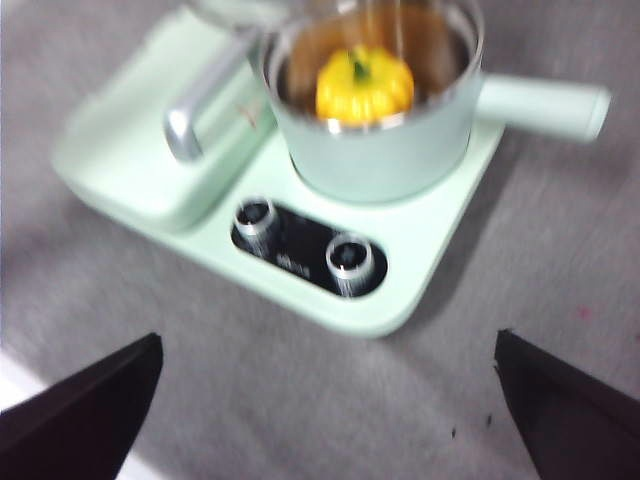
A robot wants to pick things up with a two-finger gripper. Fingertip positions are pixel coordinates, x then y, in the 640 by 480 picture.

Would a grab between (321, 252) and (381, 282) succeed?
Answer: Yes

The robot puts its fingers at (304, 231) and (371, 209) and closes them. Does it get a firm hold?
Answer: No

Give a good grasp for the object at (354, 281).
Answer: [[316, 276], [388, 254]]

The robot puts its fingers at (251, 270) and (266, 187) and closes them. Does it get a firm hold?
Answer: No

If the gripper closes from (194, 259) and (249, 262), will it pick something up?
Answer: No

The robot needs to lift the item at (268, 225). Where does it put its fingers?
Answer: [[231, 231], [286, 230]]

